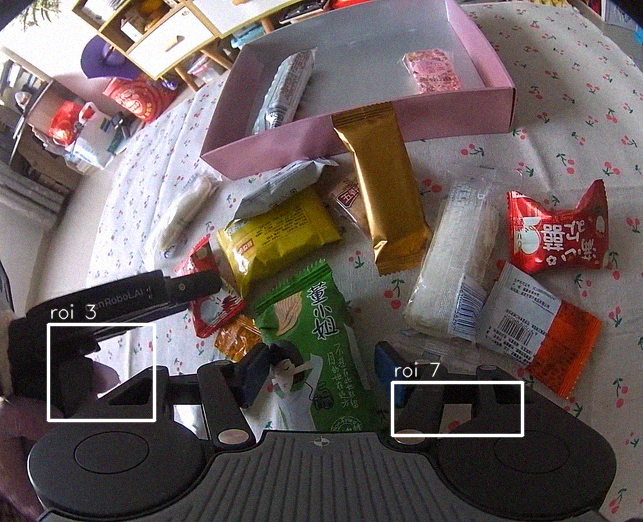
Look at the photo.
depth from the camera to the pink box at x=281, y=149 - 218 millimetres
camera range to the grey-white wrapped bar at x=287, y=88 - 229 millimetres
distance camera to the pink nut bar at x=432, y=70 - 178 millimetres
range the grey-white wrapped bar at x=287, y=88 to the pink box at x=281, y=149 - 69 millimetres
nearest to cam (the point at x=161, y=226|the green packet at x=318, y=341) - the green packet at x=318, y=341
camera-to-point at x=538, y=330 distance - 125 millimetres
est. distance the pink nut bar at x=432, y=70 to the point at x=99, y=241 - 495 millimetres
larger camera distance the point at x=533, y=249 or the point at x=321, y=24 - the point at x=321, y=24
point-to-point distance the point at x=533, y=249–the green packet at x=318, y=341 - 125 millimetres
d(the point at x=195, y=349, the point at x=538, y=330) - 243 millimetres
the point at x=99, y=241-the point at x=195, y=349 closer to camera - the point at x=195, y=349
